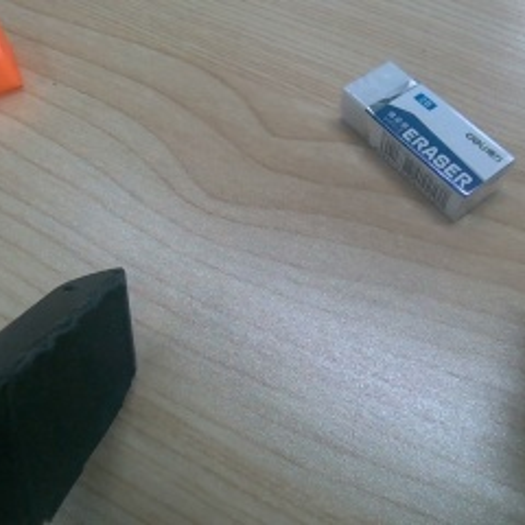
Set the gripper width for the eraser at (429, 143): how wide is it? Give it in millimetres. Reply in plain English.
20 millimetres wide.
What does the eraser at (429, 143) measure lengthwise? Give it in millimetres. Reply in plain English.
About 44 millimetres, I think.
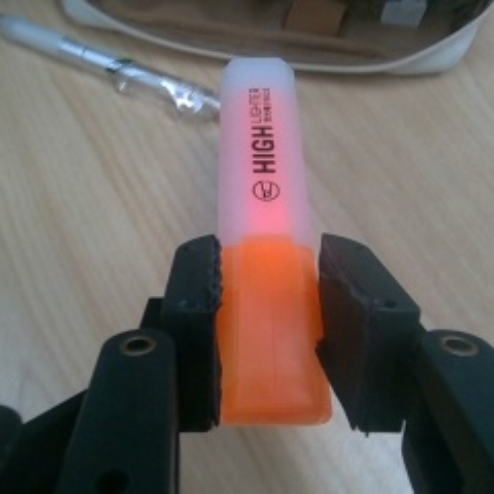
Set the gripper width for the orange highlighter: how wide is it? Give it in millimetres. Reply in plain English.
18 millimetres wide.
